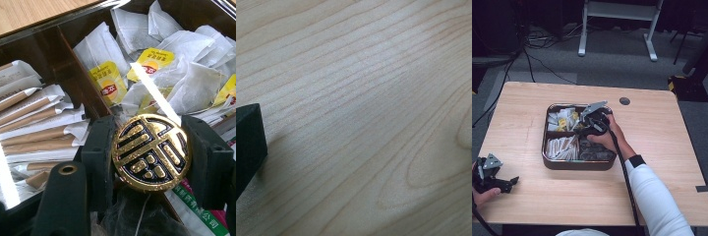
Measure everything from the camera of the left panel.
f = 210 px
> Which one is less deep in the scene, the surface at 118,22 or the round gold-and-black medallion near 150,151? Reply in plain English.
Checking the surface at 118,22 against the round gold-and-black medallion near 150,151, the one with less depth is the round gold-and-black medallion near 150,151.
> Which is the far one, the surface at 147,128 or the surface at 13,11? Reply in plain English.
Comparing the surface at 147,128 with the surface at 13,11, the object at greater depth is the surface at 13,11.
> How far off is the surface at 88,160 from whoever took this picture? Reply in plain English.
The camera is separated from the surface at 88,160 by 7.3 cm.
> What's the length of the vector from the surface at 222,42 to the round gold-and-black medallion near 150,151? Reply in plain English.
In the real scene, the surface at 222,42 and the round gold-and-black medallion near 150,151 are separated by 11.9 cm, point to point.
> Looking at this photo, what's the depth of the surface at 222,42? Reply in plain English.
In camera coordinates, the surface at 222,42 has a depth of 15.7 cm.
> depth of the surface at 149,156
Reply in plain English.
Judging by eye, the surface at 149,156 is 8.8 cm from the camera.
